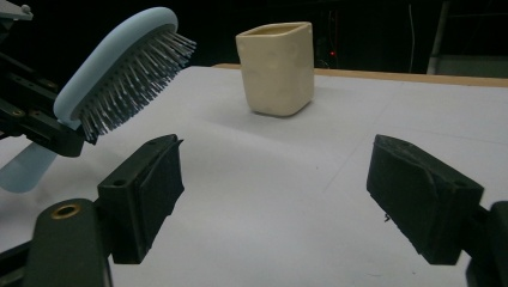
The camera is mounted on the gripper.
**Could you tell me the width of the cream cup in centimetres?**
9.5cm

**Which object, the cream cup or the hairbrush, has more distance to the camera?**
the cream cup

